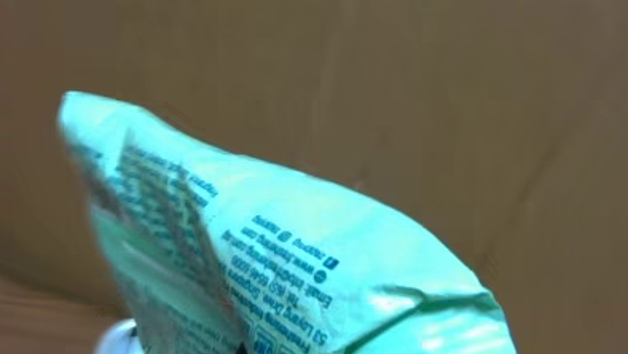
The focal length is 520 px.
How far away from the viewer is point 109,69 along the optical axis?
32.8 centimetres

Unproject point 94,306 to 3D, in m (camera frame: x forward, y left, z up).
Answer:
(0.462, 0.197, -0.117)

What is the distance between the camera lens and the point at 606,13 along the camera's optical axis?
243 millimetres

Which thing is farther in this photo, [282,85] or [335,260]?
[282,85]

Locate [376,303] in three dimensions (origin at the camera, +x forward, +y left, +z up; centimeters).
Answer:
(7.2, -0.9, -1.8)

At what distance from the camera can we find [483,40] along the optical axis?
0.262 m

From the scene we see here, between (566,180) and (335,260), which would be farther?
(566,180)

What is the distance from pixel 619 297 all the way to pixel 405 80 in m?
0.212

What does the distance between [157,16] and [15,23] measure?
104 millimetres

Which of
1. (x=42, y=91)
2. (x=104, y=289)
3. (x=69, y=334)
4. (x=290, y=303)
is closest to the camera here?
(x=290, y=303)

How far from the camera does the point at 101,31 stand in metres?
0.313

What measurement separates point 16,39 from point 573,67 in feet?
1.093

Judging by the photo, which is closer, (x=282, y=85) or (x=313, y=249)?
(x=313, y=249)

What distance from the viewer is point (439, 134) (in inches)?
11.78

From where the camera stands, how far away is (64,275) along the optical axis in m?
0.476

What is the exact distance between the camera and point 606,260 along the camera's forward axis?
327mm

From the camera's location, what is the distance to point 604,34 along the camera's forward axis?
24.8 cm

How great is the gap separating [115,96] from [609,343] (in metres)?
0.387

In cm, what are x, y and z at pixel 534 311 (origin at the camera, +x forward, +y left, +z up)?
(36.6, -15.7, -9.6)

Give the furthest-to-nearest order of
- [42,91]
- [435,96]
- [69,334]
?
[69,334]
[42,91]
[435,96]

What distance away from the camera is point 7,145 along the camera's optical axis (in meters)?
0.395

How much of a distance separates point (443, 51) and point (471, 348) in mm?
218

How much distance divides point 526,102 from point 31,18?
0.299 metres
